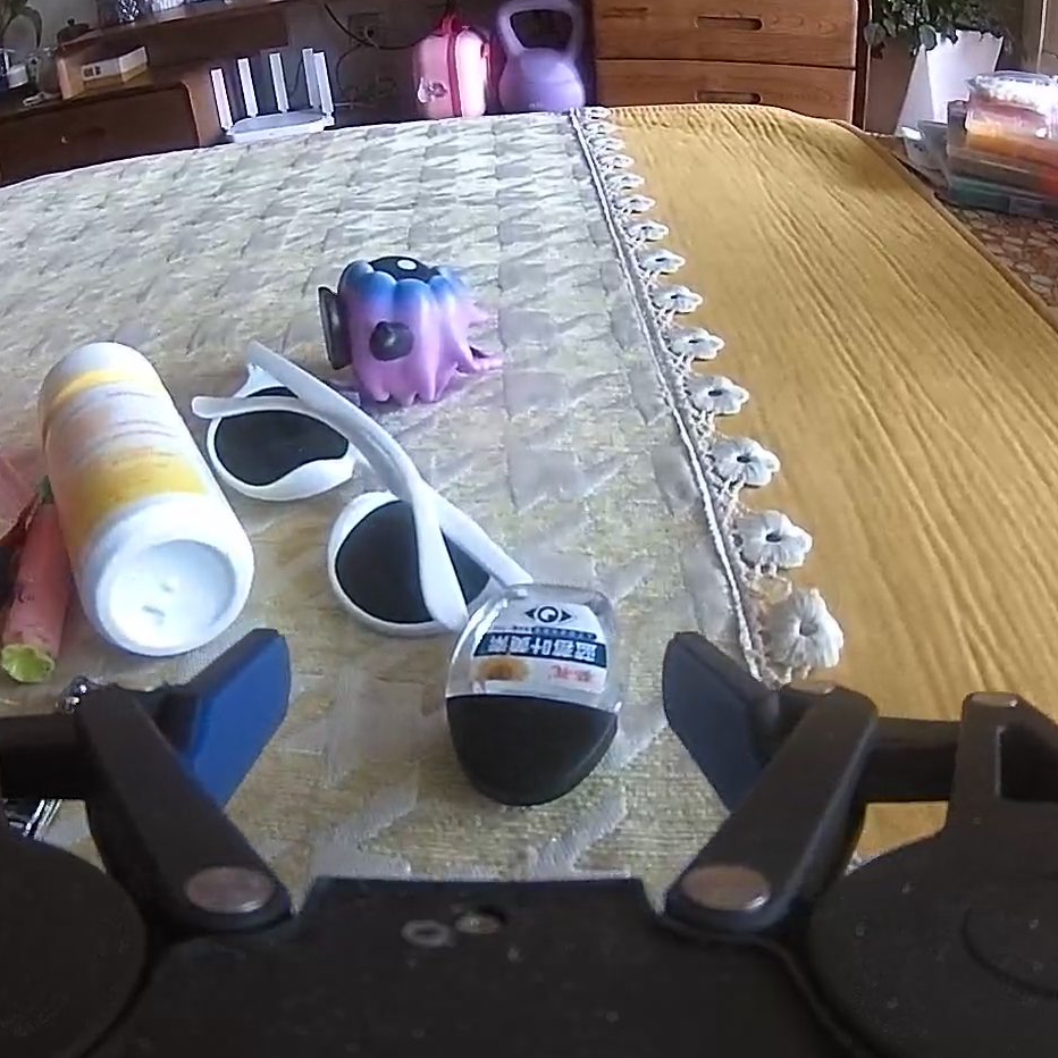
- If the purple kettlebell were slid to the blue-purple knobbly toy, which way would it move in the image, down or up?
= down
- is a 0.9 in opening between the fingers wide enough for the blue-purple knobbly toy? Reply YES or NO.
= NO
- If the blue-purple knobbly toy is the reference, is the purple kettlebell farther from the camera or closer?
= farther
